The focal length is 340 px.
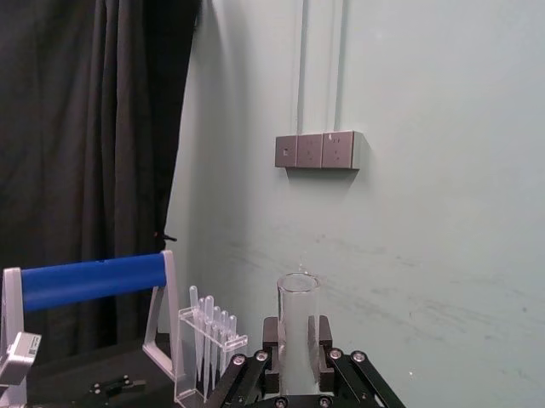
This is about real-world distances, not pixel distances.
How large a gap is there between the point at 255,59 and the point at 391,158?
0.608 m

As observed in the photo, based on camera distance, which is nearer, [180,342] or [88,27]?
[180,342]

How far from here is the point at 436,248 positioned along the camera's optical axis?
0.668 metres

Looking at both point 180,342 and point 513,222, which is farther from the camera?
point 180,342

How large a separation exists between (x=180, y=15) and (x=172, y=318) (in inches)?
42.40

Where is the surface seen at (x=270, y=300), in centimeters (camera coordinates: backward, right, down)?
(-104.7, -1.7, 28.5)

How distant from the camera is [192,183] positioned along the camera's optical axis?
4.631 feet

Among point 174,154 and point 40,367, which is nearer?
point 40,367

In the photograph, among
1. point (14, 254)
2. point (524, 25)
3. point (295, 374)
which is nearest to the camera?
point (295, 374)

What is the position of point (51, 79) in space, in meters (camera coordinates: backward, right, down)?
(-1.067, -0.721, -0.419)

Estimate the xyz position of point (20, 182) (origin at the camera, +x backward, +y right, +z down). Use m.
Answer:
(-1.078, -0.828, -0.088)

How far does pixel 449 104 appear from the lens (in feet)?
2.110

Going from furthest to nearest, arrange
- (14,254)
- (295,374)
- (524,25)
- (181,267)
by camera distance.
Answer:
(181,267)
(14,254)
(524,25)
(295,374)

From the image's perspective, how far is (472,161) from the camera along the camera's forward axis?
0.616m

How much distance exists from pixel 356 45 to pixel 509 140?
0.413 m

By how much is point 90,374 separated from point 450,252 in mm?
801

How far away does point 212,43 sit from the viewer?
128.4 cm

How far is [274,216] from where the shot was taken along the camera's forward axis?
3.379 ft

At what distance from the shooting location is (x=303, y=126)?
93.3 centimetres

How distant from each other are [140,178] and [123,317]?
1.382 ft

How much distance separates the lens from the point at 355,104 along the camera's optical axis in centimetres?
80.3

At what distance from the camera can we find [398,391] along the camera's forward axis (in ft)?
2.389

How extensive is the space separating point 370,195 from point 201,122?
843 mm
